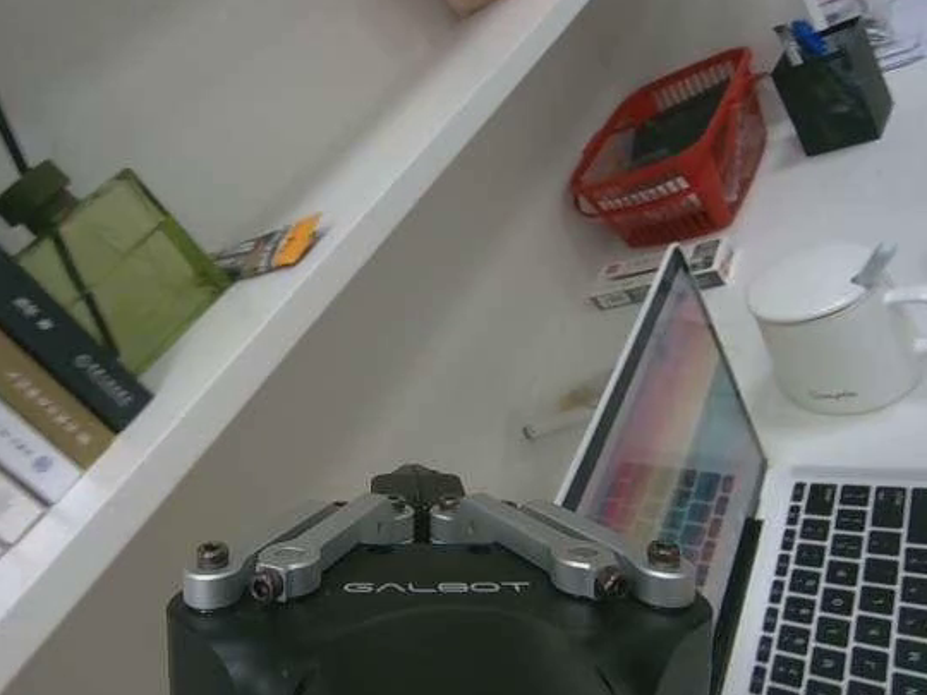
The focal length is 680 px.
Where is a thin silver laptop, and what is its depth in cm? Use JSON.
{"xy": [814, 570], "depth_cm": 41.3}
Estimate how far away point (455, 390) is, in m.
0.702
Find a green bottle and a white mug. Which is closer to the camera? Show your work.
Green bottle: at (109, 253), depth: about 38.0 cm
White mug: at (845, 347), depth: about 45.7 cm
Compare the depths: 38.0 < 45.7
Closer: green bottle
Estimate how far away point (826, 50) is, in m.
0.725
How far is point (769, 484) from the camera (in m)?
0.476
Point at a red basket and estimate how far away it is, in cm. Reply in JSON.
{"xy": [689, 193], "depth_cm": 73.6}
